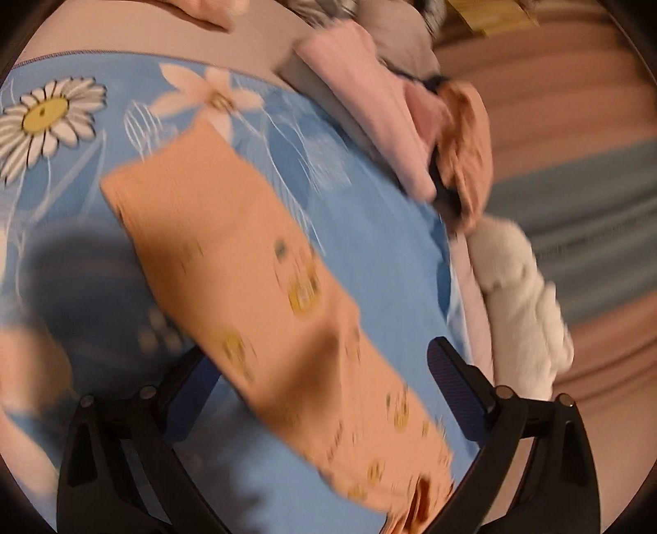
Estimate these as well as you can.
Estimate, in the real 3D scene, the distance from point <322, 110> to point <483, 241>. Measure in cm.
35.0 centimetres
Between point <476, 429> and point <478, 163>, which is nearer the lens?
Point <476, 429>
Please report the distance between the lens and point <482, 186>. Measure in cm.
35.9 centimetres
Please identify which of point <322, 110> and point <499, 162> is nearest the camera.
Point <322, 110>
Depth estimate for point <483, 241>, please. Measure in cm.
39.5 centimetres
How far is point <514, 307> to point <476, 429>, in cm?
39.6 centimetres
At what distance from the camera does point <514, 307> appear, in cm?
35.1 centimetres
